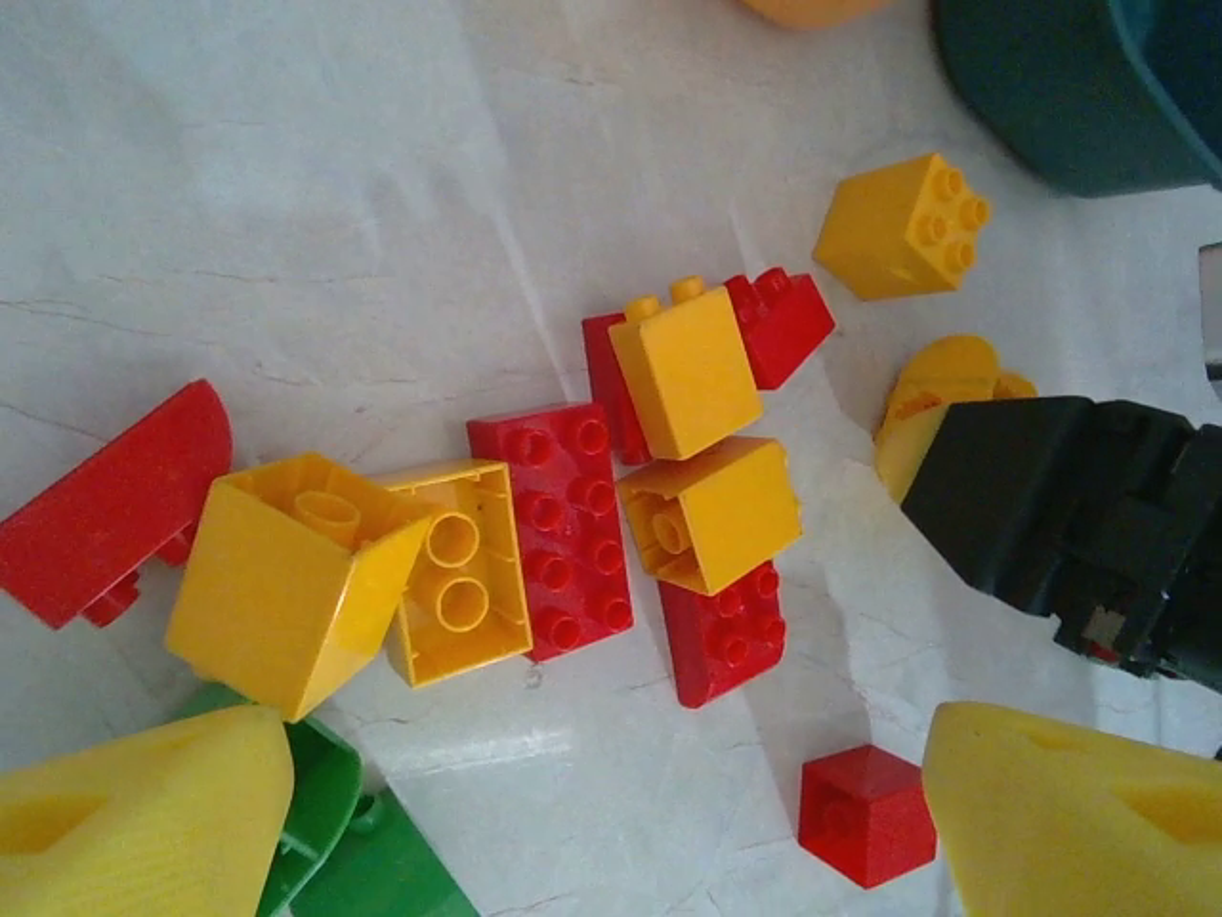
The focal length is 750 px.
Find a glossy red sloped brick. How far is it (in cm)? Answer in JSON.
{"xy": [728, 635], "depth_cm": 22.4}
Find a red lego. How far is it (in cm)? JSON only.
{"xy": [125, 507], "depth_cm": 13.3}
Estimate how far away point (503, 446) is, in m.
0.18
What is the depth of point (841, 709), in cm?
28.4
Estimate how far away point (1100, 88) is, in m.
0.25
